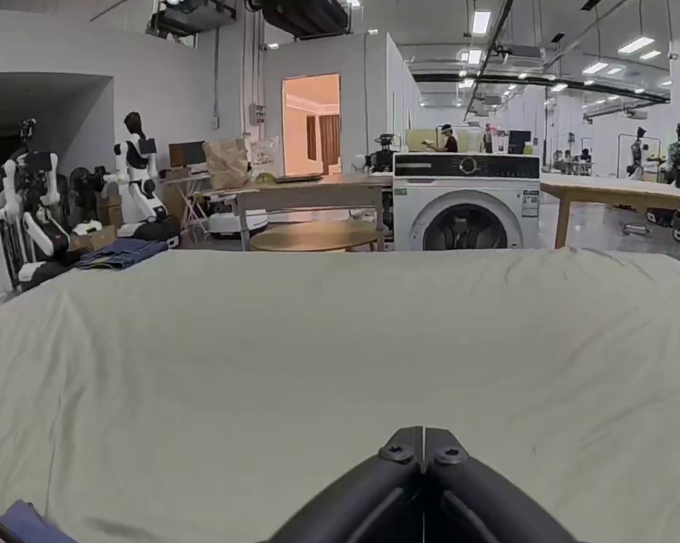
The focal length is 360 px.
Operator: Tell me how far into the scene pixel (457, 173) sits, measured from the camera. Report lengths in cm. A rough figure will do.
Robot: Estimated at 127cm.
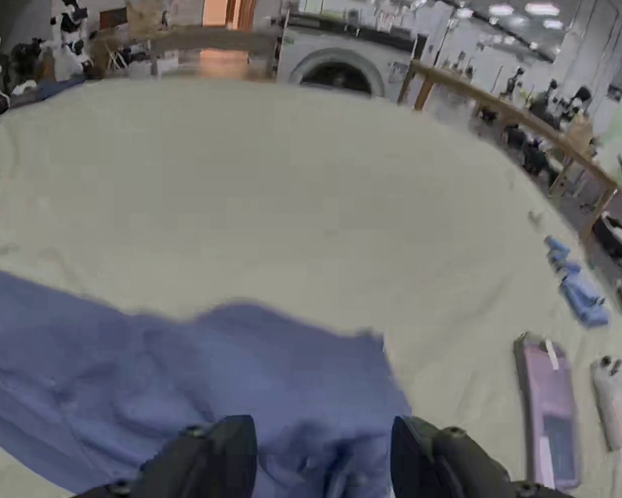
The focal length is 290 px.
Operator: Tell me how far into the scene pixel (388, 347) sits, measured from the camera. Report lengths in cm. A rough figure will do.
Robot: Estimated at 22cm.
